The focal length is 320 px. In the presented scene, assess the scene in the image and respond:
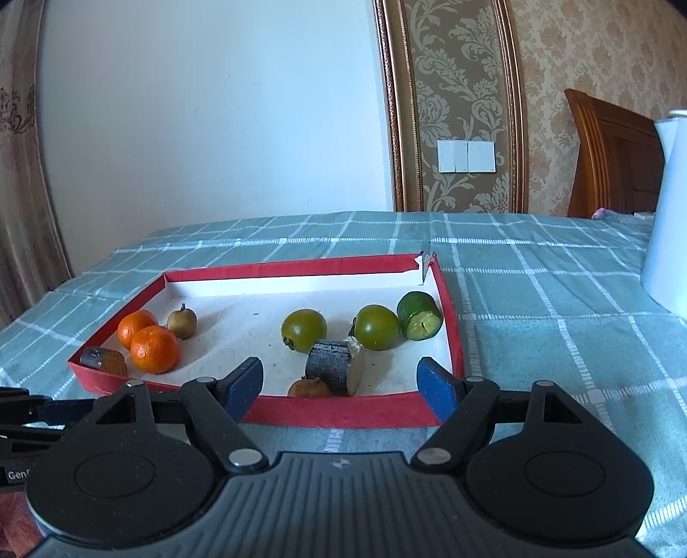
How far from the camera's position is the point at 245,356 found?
0.830 feet

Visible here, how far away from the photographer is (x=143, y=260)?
53.9cm

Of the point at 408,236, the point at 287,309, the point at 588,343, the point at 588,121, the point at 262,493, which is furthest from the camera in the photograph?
the point at 588,121

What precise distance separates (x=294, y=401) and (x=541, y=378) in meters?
0.172

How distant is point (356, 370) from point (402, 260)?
15.6cm

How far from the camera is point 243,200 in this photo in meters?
0.896

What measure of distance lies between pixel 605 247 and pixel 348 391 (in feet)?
1.587

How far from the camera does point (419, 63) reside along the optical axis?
66.9cm

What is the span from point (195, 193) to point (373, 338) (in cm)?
85.7

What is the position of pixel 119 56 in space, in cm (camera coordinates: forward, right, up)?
(65.7, -73.0, 75.9)

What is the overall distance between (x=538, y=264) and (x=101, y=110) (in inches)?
49.31

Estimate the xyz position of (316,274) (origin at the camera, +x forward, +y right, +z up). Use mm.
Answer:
(339, -25, 13)

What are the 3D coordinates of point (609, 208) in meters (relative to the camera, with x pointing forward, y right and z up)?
(0.729, 0.851, 0.245)

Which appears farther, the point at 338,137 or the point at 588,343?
the point at 338,137

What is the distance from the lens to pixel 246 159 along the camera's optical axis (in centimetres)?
84.6

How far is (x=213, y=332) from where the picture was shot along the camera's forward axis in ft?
0.945

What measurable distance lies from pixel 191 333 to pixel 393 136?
68.7 cm

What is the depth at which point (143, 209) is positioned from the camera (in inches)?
34.90

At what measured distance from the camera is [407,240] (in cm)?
46.7

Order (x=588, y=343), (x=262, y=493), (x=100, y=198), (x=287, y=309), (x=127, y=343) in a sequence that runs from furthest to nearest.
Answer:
(x=100, y=198) → (x=287, y=309) → (x=127, y=343) → (x=588, y=343) → (x=262, y=493)

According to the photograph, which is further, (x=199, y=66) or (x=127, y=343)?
(x=199, y=66)

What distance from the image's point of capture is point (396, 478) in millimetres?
50

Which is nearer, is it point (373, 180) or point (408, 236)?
point (408, 236)
